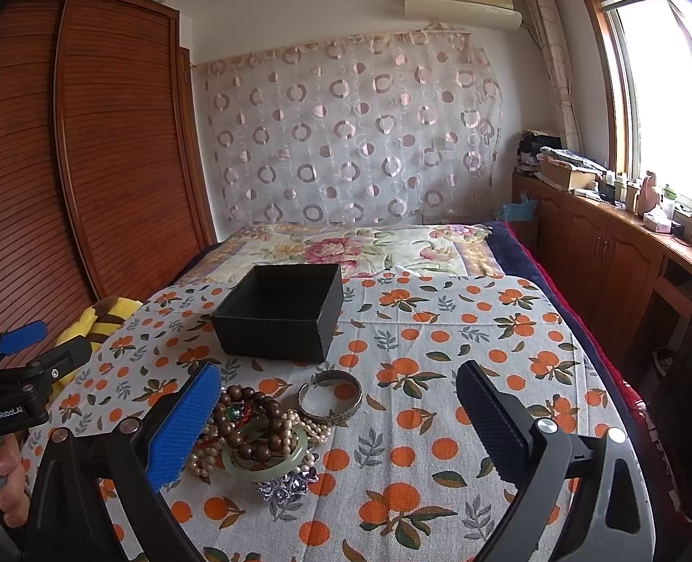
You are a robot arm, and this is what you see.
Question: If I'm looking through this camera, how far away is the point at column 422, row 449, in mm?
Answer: 197

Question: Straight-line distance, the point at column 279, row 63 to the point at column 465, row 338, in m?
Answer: 2.283

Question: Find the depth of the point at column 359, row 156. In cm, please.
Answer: 200.1

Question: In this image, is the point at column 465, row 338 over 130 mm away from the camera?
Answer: Yes.

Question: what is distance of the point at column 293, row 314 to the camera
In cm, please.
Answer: 38.3

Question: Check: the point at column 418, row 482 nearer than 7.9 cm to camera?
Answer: No.

